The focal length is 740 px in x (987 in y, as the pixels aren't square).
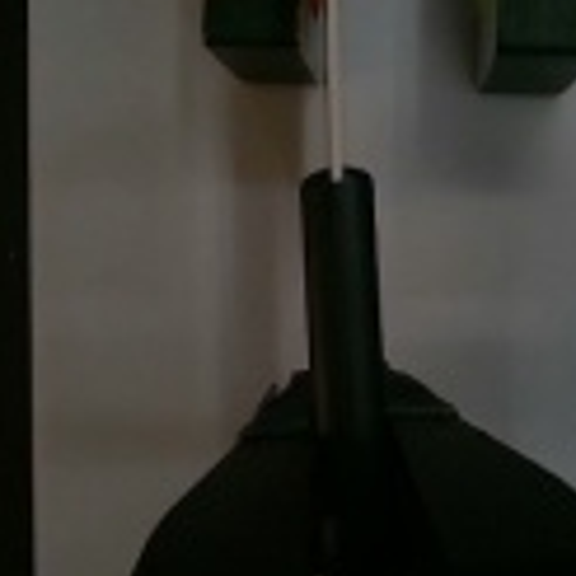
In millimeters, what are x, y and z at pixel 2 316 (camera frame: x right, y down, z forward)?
(-81, 6, 211)

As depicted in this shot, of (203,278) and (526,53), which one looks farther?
(203,278)

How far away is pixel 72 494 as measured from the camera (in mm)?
207

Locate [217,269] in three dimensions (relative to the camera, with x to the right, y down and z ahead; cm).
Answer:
(-1.9, -0.4, 20.3)

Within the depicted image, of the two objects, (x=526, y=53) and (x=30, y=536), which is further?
(x=30, y=536)

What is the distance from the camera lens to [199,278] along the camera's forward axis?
203mm

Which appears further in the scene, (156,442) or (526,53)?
(156,442)

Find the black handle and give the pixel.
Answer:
[334,353]

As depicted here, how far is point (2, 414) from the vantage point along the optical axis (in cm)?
21.1

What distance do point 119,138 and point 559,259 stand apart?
12.2 cm

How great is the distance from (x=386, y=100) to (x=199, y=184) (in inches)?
2.12

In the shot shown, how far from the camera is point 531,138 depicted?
193 mm

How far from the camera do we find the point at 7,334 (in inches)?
8.31

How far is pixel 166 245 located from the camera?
0.205 metres

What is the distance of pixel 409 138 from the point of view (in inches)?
7.73

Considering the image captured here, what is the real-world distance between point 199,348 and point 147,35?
0.067 m

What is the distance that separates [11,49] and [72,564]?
111 millimetres

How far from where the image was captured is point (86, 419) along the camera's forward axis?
0.207 m
